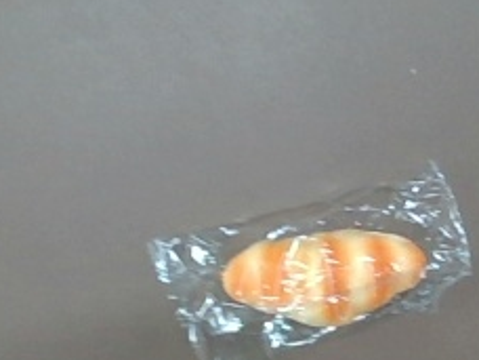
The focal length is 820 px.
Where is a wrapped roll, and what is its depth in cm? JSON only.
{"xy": [316, 276], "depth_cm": 53.2}
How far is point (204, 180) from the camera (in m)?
0.547
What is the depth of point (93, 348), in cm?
56.7
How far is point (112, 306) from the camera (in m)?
0.562
